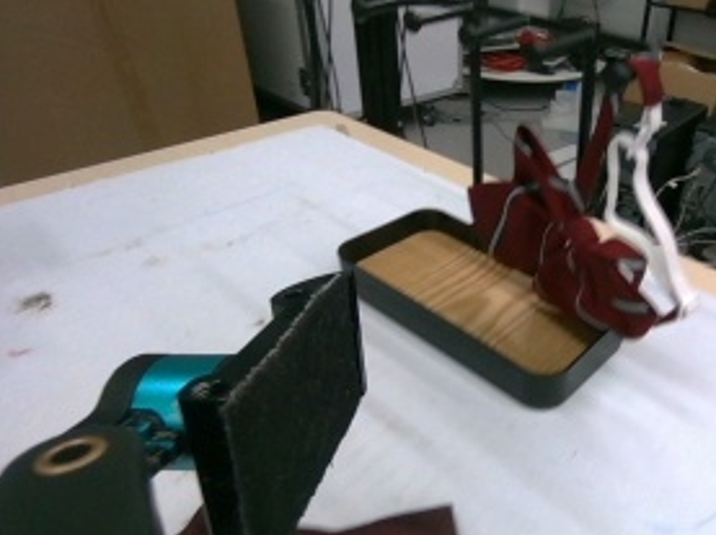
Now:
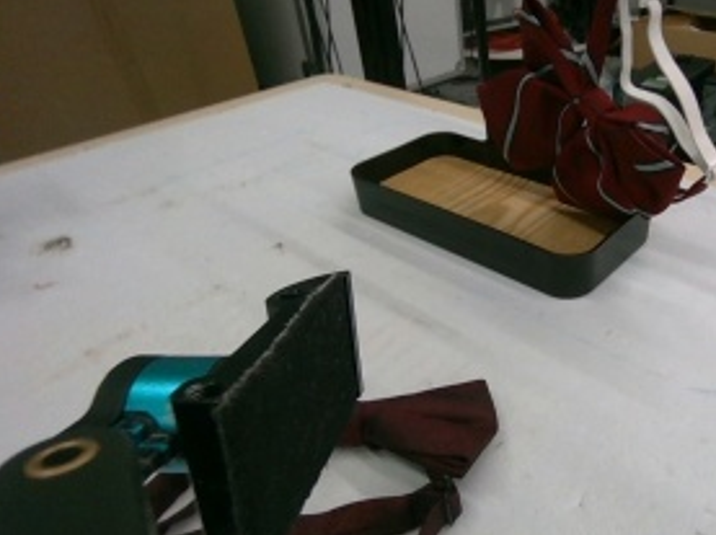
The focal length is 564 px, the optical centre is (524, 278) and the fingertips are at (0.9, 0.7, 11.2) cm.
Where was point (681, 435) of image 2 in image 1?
out of view
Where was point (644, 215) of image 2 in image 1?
[618, 334]
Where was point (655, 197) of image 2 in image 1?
[627, 326]
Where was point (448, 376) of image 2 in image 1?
[416, 493]
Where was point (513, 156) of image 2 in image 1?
[497, 254]
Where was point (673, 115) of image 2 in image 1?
[650, 249]
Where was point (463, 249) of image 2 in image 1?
[443, 344]
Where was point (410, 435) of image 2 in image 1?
out of view
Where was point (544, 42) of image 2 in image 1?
[534, 168]
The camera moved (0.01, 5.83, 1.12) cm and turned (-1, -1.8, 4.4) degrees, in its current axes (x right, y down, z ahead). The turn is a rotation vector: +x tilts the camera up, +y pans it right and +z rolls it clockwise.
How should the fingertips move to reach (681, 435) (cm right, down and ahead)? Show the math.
Match in image 1: out of view, so can't triangulate
Estimated depth ≈ 23.5 cm
Right of the camera = (x − centre x) × depth ÷ focal length = (681 − 524) × 23.5 ÷ 564 = 6.5 cm
Down from the camera = (y − centre y) × depth ÷ focal length = (435 − 278) × 23.5 ÷ 564 = 6.5 cm
From the fingertips = (right, down, depth) − fingertips = (6.5, 6.5, 23.5) − (0.9, 0.7, 11.2) = (5.6, 5.8, 12.3) cm
Between the fingers? no
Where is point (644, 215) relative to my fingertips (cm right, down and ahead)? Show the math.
Match in image 1: (618, 334)
Lens distortion: small
Without the rotation = (618, 334) rotated by (1, 1.8, -4.4) degrees = (640, 316)
Parallax in y = 316 − 215 = 101 px
Pixels from centre = 316 − 278 = 38 px
Depth = (focal length × move down − pixels from centre × move ahead) ÷ parallax = (564 × 5.83 − 38 × 1.12) ÷ 101 = (3288.12 − 42.56) ÷ 101 = 3245.56 ÷ 101 = 32.1 cm
Right of the camera = (x − centre x) × depth ÷ focal length = (644 − 524) × 32.1 ÷ 564 = 6.8 cm
Down from the camera = (y − centre y) × depth ÷ focal length = (215 − 278) × 32.1 ÷ 564 = -3.6 cm
From the fingertips = (right, down, depth) − fingertips = (6.8, -3.6, 32.1) − (0.9, 0.7, 11.2) = (5.9, -4.3, 20.9) cm
Between the fingers? no
